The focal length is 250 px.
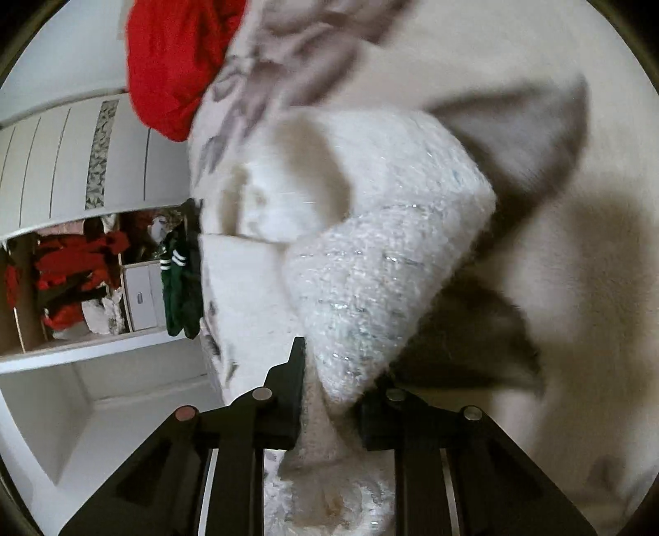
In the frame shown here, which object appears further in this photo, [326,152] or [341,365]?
[326,152]

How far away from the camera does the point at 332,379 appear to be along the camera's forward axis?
0.082 meters

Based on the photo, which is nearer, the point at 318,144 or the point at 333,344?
the point at 333,344

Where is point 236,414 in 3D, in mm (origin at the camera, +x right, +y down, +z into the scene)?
(-29, 42, 67)

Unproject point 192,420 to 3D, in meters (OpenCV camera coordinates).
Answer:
(-0.041, 0.043, 0.061)

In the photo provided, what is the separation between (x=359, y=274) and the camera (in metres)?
0.090

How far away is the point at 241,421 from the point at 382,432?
0.042m

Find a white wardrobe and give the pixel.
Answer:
[54,164]

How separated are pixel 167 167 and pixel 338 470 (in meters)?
1.697

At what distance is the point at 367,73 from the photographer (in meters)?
0.100

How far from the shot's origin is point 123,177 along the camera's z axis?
104.6 centimetres

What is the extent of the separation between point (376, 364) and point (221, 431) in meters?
0.055

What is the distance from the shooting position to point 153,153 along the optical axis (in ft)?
3.755

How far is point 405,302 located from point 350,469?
66mm

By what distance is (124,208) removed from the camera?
1.081 metres

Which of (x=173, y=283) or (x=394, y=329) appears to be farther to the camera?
(x=173, y=283)

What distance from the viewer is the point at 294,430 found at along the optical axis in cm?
6.6

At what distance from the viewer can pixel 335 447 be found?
0.244 feet
